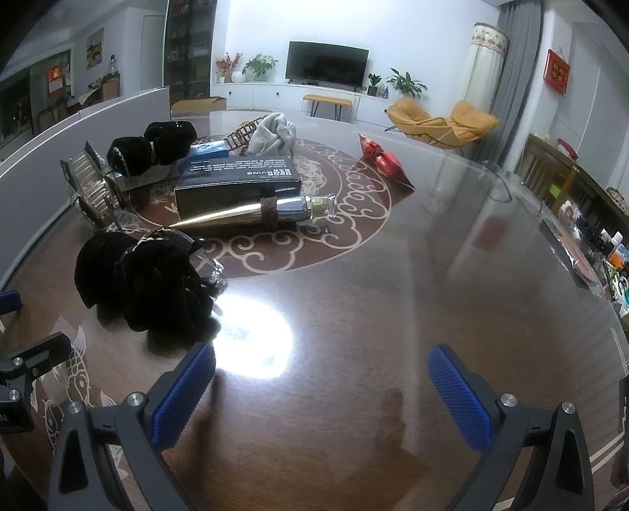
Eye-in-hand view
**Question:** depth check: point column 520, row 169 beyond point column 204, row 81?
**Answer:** No.

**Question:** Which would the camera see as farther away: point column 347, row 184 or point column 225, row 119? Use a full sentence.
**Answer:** Comparing point column 225, row 119 and point column 347, row 184, the more distant object is point column 225, row 119.

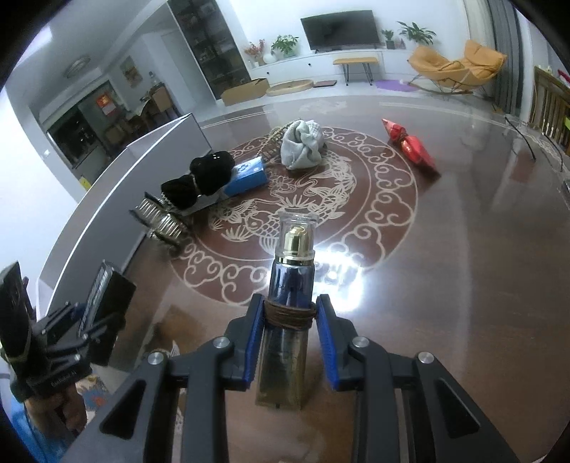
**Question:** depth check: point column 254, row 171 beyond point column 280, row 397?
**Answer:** Yes.

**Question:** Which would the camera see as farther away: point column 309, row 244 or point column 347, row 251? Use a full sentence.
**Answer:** Comparing point column 347, row 251 and point column 309, row 244, the more distant object is point column 347, row 251.

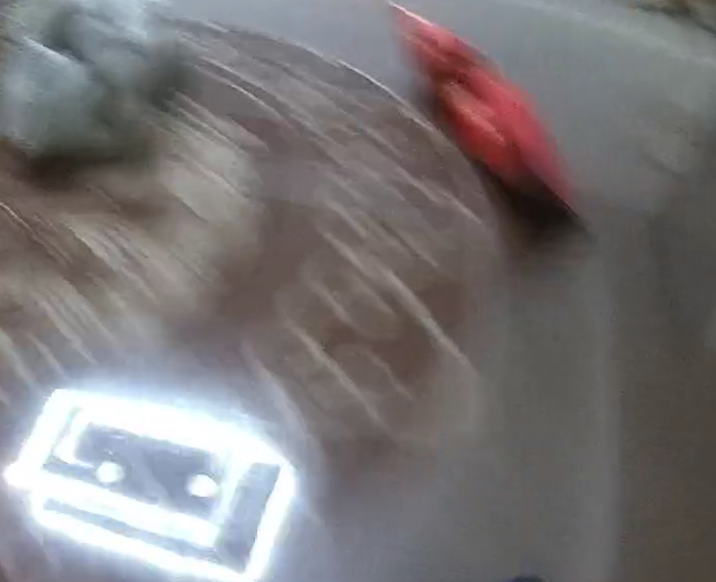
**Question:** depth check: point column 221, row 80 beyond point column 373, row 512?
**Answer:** Yes.

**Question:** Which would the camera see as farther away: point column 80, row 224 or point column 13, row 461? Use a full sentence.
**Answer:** Comparing point column 13, row 461 and point column 80, row 224, the more distant object is point column 80, row 224.

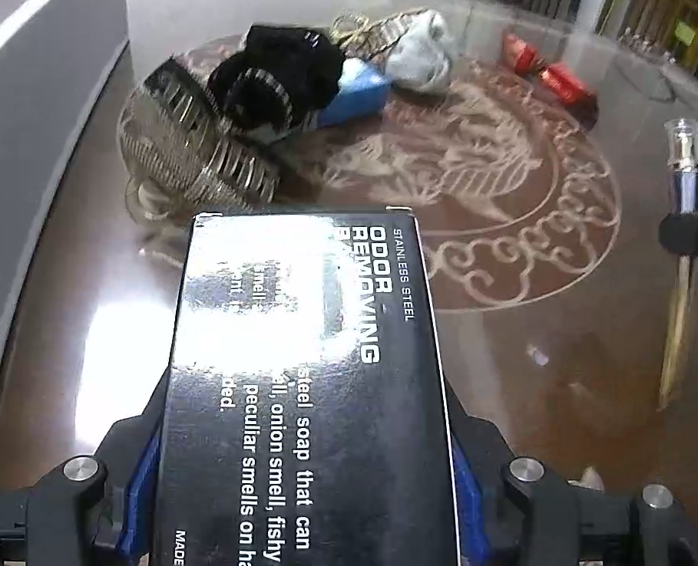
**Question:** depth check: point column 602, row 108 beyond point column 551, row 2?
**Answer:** No.

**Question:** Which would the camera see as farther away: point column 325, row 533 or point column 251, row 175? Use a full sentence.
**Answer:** Comparing point column 251, row 175 and point column 325, row 533, the more distant object is point column 251, row 175.

